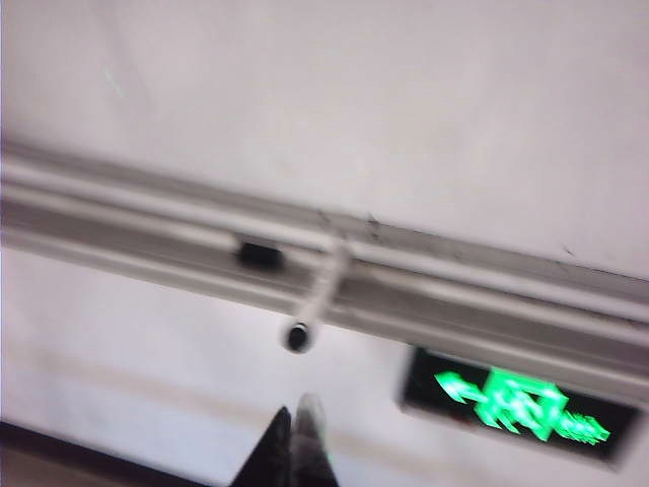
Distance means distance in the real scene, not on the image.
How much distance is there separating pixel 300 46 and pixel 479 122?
0.387 ft

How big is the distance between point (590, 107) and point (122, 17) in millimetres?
292

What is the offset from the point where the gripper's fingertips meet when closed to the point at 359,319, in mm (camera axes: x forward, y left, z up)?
(171, -27, -2)

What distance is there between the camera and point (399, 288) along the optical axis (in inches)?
12.23

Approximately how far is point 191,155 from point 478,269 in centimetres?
22.4

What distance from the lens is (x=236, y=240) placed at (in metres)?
0.35

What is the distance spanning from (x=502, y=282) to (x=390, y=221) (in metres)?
0.09

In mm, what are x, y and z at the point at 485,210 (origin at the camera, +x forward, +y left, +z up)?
(311, -104, 22)

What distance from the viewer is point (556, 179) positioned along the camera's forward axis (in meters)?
0.29

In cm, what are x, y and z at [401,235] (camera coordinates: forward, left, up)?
(33.2, -5.0, 0.5)

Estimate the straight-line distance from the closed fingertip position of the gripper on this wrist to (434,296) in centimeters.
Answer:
21.3

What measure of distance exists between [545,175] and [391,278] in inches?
4.60

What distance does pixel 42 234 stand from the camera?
1.099 feet

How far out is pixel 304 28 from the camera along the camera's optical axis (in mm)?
276

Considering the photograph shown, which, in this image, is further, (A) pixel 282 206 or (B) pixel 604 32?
(A) pixel 282 206

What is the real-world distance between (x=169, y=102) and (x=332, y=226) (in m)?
0.14

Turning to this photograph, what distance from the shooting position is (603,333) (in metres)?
0.29

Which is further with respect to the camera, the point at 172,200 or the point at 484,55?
the point at 172,200

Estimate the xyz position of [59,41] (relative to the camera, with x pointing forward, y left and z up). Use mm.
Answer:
(319, 188, 140)

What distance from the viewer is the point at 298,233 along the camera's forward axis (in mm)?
344

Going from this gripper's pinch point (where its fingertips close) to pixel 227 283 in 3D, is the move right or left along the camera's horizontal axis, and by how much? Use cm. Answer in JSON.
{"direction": "left", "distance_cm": 6.0}

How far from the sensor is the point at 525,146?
11.11 inches

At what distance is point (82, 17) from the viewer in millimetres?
305
